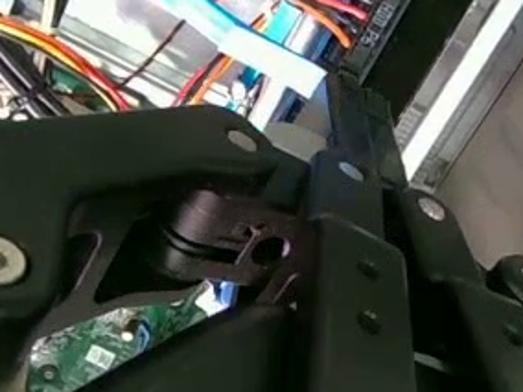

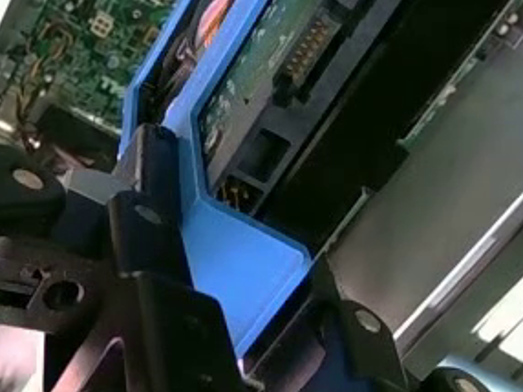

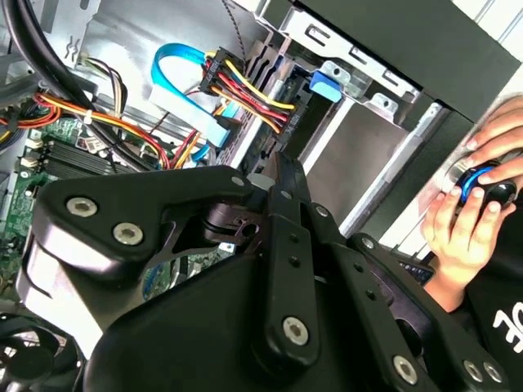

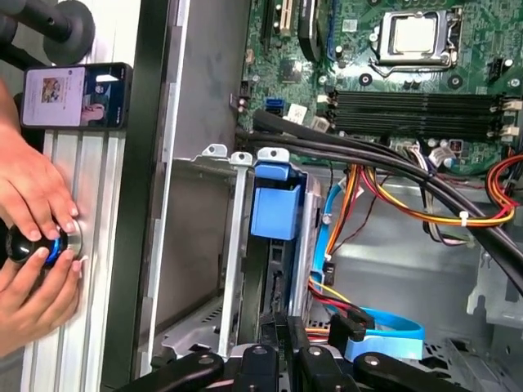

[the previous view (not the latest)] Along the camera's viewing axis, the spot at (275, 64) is 8.2 inches out.
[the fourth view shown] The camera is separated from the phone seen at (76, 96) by 15.5 inches.
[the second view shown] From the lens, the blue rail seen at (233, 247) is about 5.4 inches away.
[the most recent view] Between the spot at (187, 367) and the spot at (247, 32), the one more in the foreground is the spot at (187, 367).
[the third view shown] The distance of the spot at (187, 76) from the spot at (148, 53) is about 1.5 inches.
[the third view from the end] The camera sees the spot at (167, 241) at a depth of 4.4 inches.
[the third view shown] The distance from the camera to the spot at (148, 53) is 11.5 inches.
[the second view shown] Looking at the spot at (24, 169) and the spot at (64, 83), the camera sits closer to the spot at (24, 169).
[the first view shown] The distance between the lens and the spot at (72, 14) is 13.1 inches.
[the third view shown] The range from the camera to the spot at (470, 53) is 6.2 inches.
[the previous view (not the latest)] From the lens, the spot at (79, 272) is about 2.7 inches away.
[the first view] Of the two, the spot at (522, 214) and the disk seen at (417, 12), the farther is the spot at (522, 214).
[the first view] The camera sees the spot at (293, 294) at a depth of 3.7 inches.
